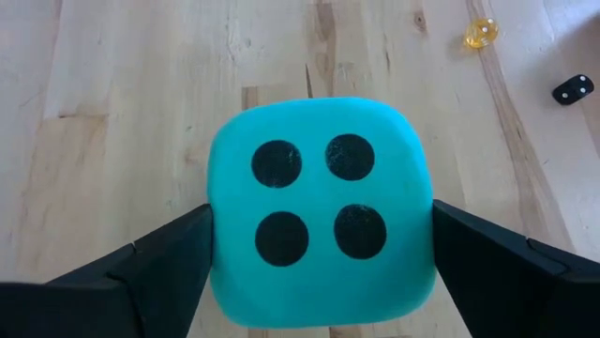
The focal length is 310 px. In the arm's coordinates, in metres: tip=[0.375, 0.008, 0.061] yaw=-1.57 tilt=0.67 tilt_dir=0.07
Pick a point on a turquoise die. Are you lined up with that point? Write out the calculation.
Turquoise die: pixel (322, 211)
Where the gripper would land if it went straight down: (327, 219)
Offset right in the image ≈ -0.002 m
Offset up in the image ≈ 0.002 m
Image right, in the arm's axes = (cos(yaw), sin(yaw)) = (cos(-1.57), sin(-1.57)) = (0.001, -1.000)
Image up, in the arm's axes = (-sin(yaw), cos(yaw)) = (1.000, 0.001)
Move = offset right * image right + offset up * image up = -0.002 * (0.001, -1.000) + 0.002 * (1.000, 0.001) = (0.002, 0.002) m
Goal = tip + move = (0.375, 0.008) + (0.002, 0.002) = (0.377, 0.010) m
Length of the move = sqrt(0.002^2 + 0.002^2) = 0.003 m
Lined up (within 0.02 m)? 0.003 < 0.02, so yes
